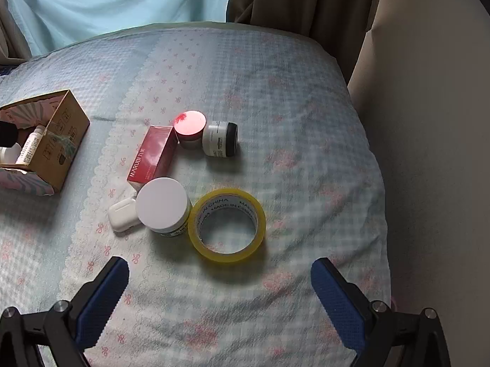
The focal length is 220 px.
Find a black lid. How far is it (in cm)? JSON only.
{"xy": [231, 139], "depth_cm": 30.9}
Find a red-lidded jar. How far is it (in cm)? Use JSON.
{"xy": [189, 128], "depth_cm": 32.8}
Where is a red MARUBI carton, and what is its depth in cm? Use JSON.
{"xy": [152, 158], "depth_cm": 30.6}
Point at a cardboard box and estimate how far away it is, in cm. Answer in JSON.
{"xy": [67, 140], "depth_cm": 32.9}
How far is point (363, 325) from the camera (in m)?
0.058
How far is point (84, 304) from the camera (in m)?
0.070
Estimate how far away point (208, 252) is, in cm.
25.6
